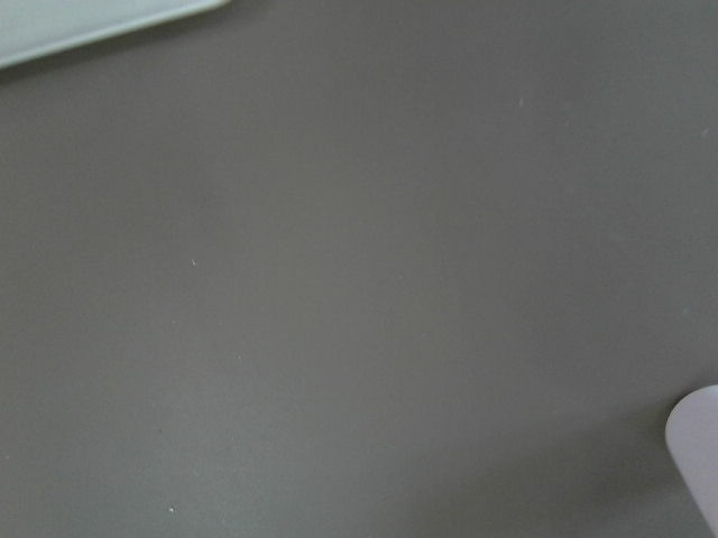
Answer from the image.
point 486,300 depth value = 0.295 metres
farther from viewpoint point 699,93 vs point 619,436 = point 619,436
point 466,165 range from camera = 0.280 metres
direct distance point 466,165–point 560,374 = 0.131 metres
